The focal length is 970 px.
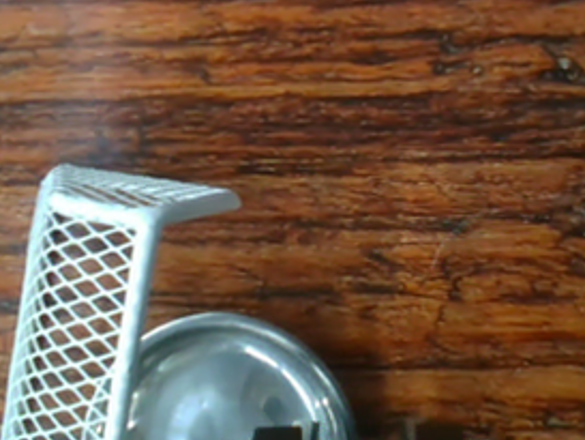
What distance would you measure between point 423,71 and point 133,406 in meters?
0.13

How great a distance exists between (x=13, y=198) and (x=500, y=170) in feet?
0.48

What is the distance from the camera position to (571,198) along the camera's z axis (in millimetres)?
262

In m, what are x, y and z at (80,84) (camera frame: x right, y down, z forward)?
(-0.063, -0.040, 0.293)

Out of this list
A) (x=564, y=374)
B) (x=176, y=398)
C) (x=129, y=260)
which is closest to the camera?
(x=129, y=260)

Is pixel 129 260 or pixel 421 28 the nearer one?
pixel 129 260

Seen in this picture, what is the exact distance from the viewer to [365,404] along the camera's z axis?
0.28m

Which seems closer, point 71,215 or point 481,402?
point 71,215

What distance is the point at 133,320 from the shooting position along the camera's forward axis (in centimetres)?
22.0

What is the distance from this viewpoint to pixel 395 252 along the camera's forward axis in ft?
0.90

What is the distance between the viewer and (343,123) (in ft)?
0.90

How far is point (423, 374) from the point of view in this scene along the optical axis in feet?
0.90

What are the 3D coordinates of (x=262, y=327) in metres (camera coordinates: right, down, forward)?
(-0.008, 0.030, 0.276)

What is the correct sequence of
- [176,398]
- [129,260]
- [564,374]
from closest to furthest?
1. [129,260]
2. [564,374]
3. [176,398]

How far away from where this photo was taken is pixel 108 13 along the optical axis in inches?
11.39

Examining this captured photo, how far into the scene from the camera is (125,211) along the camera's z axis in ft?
0.72

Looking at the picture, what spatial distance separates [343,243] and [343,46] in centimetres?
5.6

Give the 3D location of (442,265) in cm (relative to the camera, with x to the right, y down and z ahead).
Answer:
(4.2, 1.3, 27.1)

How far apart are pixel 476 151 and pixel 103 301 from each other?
11.0 cm

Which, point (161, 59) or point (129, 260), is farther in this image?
point (161, 59)

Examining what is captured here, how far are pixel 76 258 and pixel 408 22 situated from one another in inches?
4.43

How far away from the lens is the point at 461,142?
268 mm

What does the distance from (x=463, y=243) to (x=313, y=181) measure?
0.152ft
